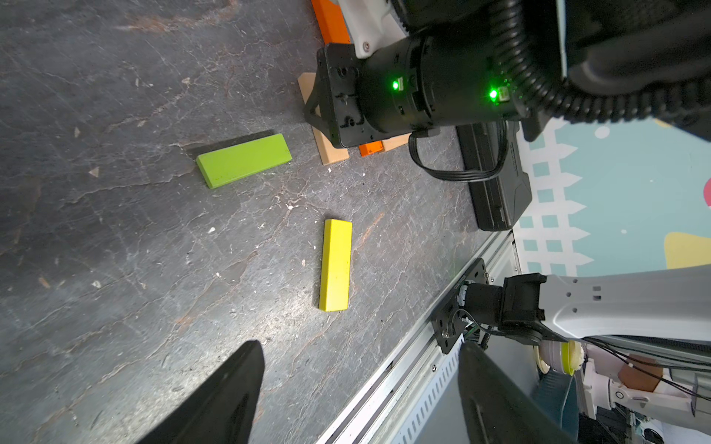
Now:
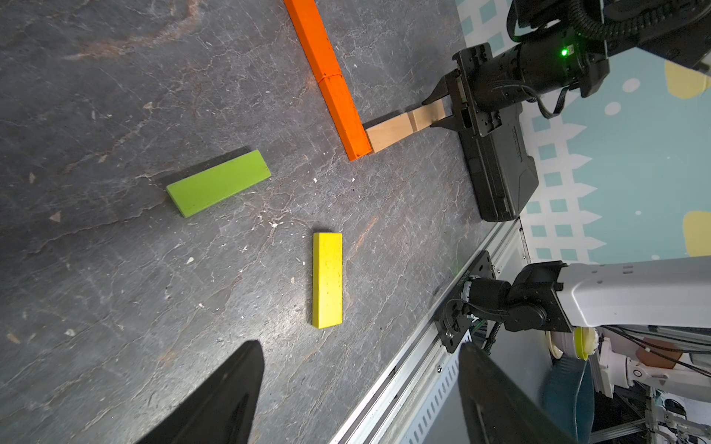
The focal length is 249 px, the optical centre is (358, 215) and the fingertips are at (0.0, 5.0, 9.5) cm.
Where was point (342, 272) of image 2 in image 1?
[350, 260]
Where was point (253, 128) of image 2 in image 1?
[277, 114]
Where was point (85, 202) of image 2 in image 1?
[122, 162]
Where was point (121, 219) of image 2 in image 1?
[152, 182]
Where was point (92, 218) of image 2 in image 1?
[127, 178]
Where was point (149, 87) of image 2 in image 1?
[188, 64]
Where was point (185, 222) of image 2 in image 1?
[210, 193]
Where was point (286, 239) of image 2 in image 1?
[299, 222]
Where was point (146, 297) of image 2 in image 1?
[169, 260]
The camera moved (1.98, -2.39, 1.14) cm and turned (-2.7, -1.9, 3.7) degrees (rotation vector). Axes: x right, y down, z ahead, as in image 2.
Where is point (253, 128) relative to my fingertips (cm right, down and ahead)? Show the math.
Same point in image 1: (277, 114)
Lens distortion: small
Corrected for the turn = (277, 114) rotated by (2.7, 1.9, -3.7) degrees = (278, 107)
Parallax in x = 278 − 253 = 25 px
Pixels from centre = 278 − 358 = -80 px
Depth = (focal length × move right − pixels from centre × move ahead) / parallax = (249 × 1.98 − (-80) × 1.14) / 25 = (493.02 − (-91.2)) / 25 = 584.22 / 25 = 23.4 cm
Right of the camera ≈ -9.8 cm
Down from the camera ≈ -7.7 cm
Offset = (right, down, depth) − fingertips = (-9.8, -7.7, 23.4) − (0.0, 5.0, 9.5) = (-9.8, -12.7, 13.9) cm
Between the fingers? no
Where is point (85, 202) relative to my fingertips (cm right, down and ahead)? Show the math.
Same point in image 1: (122, 162)
Lens distortion: small
Corrected for the turn = (122, 162) rotated by (2.7, 1.9, -3.7) degrees = (132, 166)
Parallax in x = 132 − 85 = 47 px
Pixels from centre = 132 − 358 = -226 px
Depth = (focal length × move right − pixels from centre × move ahead) / parallax = (249 × 1.98 − (-226) × 1.14) / 47 = (493.02 − (-257.64)) / 47 = 750.66 / 47 = 16.0 cm
Right of the camera = (x − centre x) × depth / focal length = (85 − 358) × 16.0 / 249 = -17.5 cm
Down from the camera = (y − centre y) × depth / focal length = (202 − 215) × 16.0 / 249 = -0.8 cm
Offset = (right, down, depth) − fingertips = (-17.5, -0.8, 16.0) − (0.0, 5.0, 9.5) = (-17.5, -5.8, 6.5) cm
Between the fingers? no
